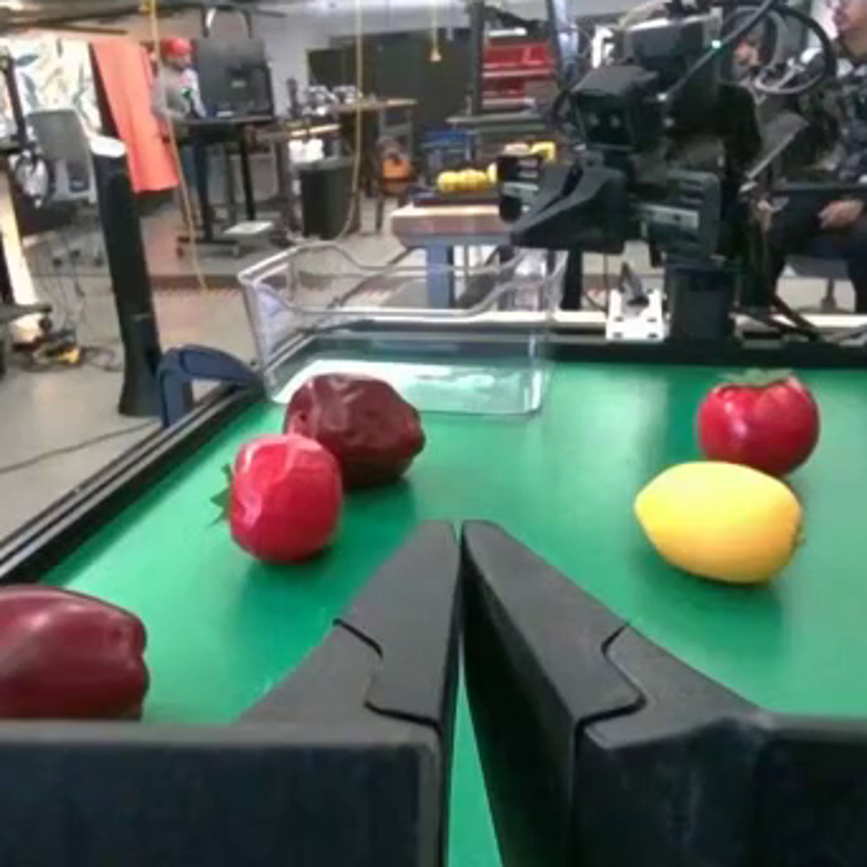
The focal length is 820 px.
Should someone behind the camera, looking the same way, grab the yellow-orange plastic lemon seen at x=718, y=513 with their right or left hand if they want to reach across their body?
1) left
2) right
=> 1) left
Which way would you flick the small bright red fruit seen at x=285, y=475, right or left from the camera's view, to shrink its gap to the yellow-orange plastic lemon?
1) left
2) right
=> 2) right
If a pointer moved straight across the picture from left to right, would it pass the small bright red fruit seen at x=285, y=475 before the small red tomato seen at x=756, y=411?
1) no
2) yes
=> 2) yes
